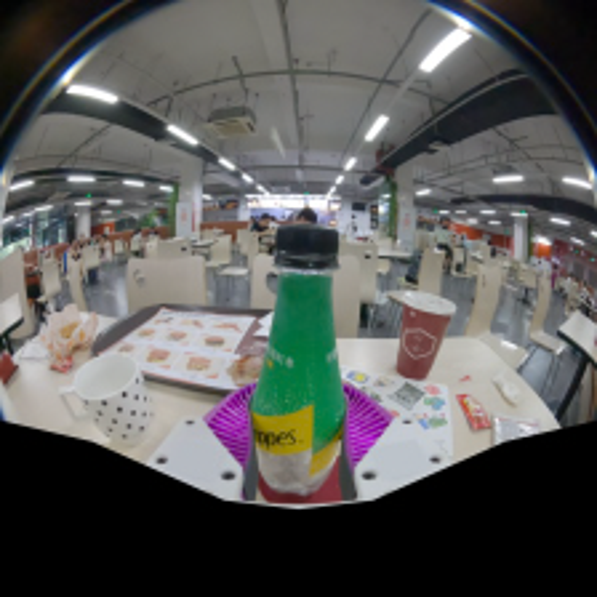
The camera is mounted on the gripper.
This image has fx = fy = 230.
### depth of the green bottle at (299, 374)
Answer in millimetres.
99 millimetres.

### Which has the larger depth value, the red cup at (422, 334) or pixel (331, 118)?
Pixel (331, 118).

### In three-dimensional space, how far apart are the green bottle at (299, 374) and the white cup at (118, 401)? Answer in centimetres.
19 centimetres.

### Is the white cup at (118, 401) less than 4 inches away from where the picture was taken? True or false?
False.

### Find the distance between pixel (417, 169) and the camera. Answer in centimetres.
533 centimetres.

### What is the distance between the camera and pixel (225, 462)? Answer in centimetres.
18 centimetres.

